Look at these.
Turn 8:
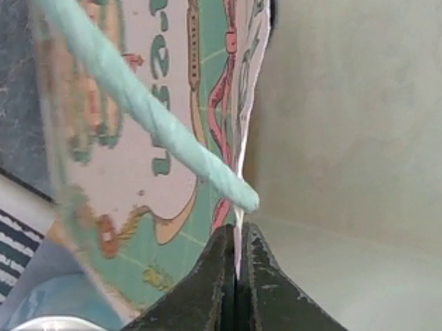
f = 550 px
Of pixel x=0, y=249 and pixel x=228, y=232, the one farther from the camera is pixel x=0, y=249.
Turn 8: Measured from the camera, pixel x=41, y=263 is 38 cm away.
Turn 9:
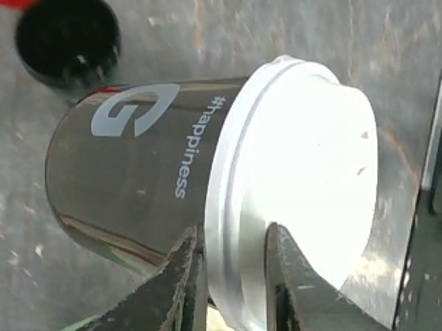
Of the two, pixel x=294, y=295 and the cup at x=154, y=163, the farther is the cup at x=154, y=163.
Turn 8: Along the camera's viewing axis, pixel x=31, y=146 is 37 cm out.
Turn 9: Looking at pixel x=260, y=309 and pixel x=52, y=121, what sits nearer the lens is pixel x=260, y=309.
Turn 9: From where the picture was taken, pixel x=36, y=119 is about 57 cm away.
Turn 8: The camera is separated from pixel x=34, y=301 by 33 cm.
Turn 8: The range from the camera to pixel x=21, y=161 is 37 cm.
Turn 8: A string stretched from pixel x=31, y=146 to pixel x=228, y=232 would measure 27 cm.
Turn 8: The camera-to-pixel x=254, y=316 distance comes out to 9 cm.
